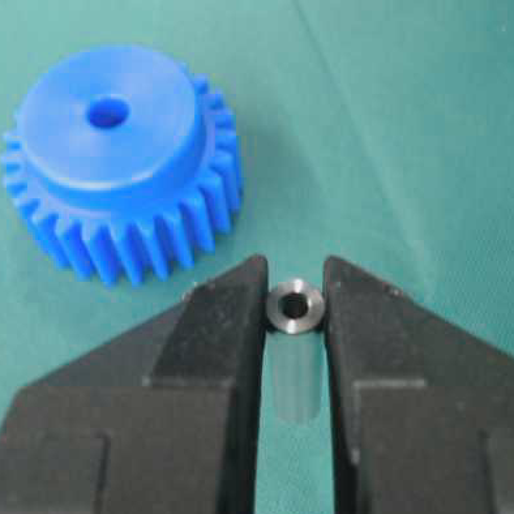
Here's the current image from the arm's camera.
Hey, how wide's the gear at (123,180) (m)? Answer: 0.078 m
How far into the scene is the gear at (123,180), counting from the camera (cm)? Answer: 25.9 cm
